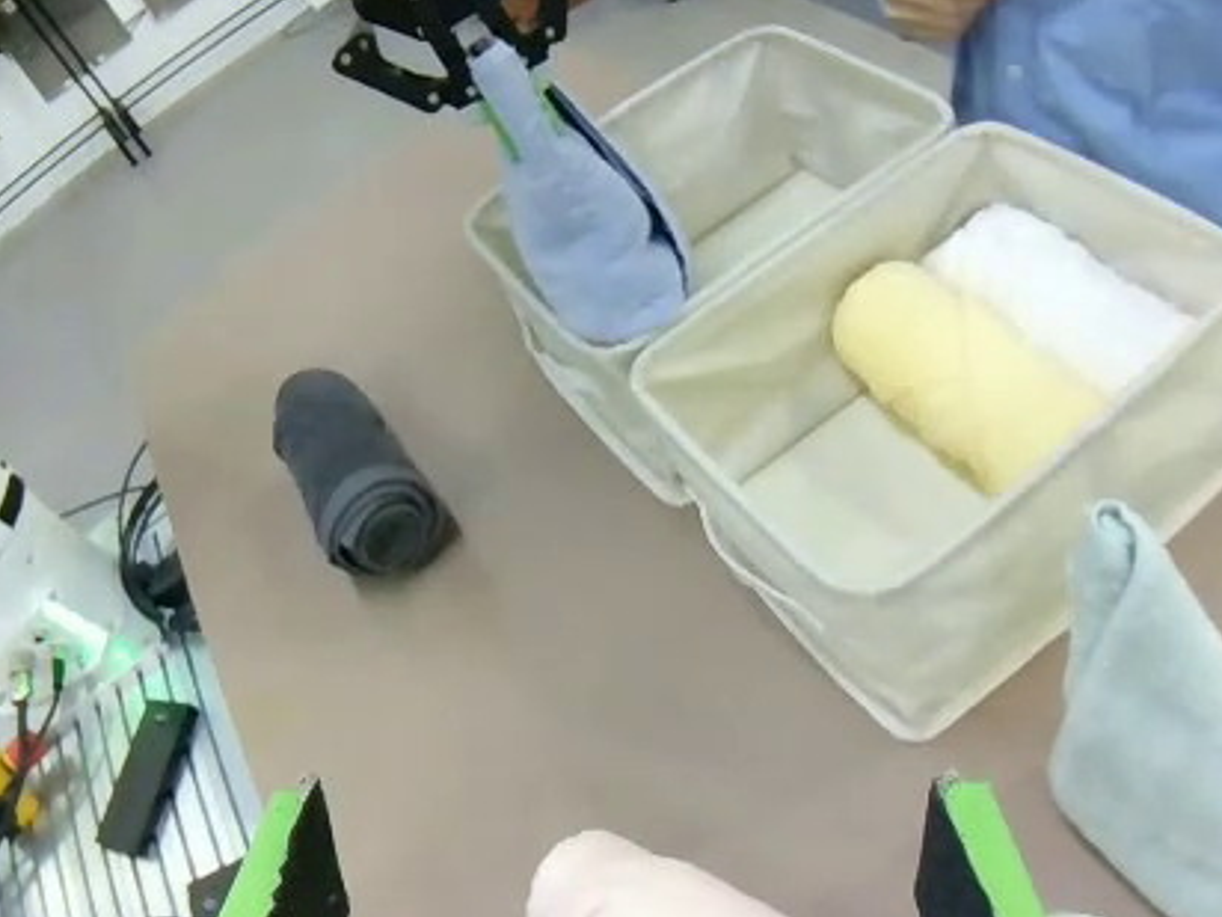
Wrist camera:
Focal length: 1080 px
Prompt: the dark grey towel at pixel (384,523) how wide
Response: 7.7 cm.

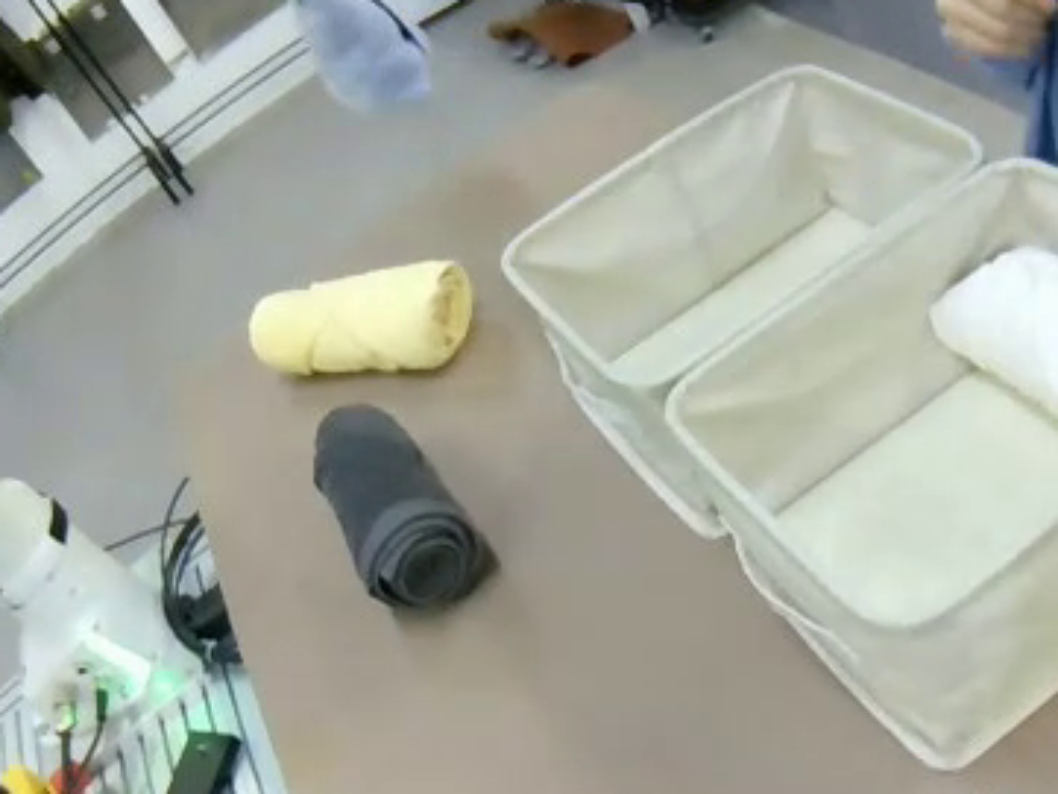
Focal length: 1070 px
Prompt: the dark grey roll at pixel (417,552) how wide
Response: 7.7 cm.

